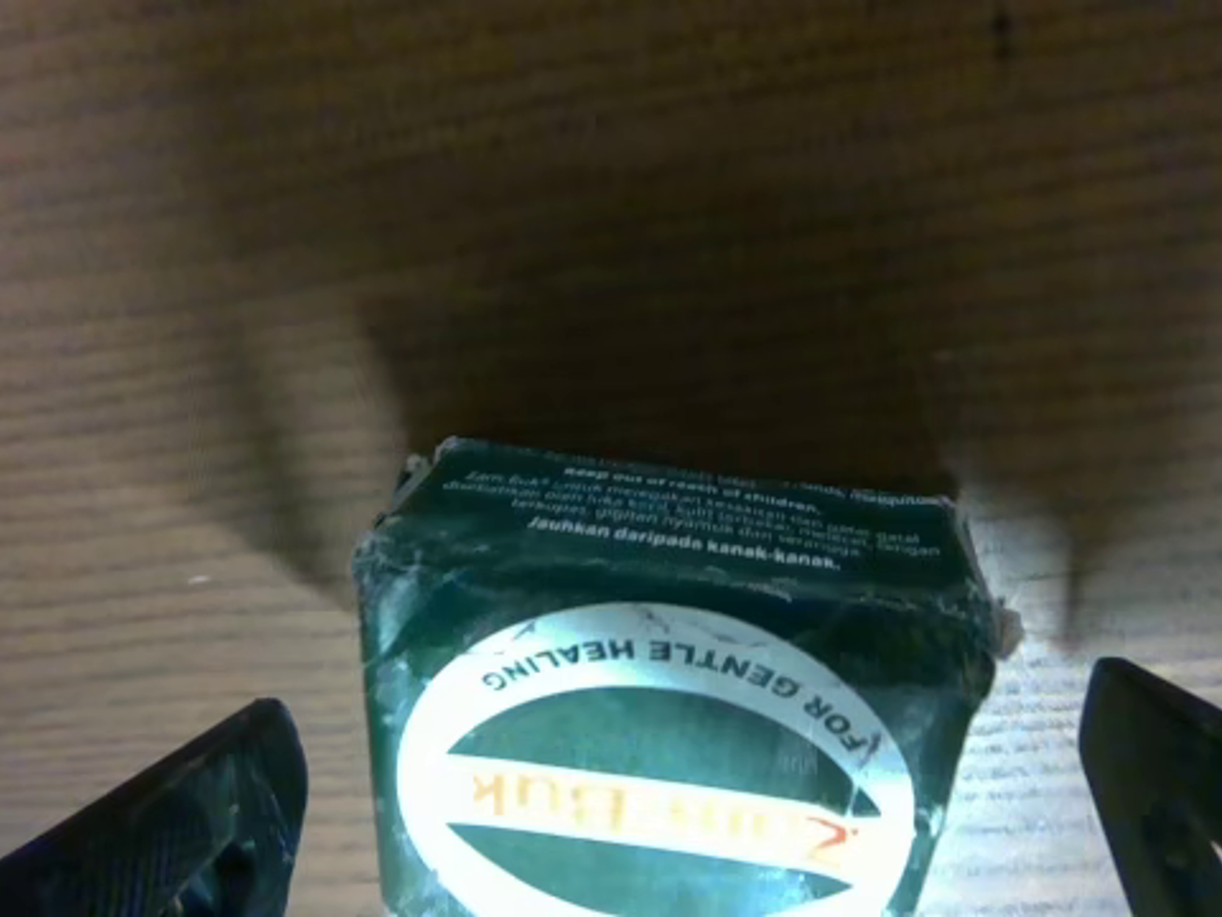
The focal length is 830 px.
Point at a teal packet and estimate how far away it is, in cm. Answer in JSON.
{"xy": [681, 648], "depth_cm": 8.0}
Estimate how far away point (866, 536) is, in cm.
8.5
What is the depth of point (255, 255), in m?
0.095
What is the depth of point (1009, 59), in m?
0.080
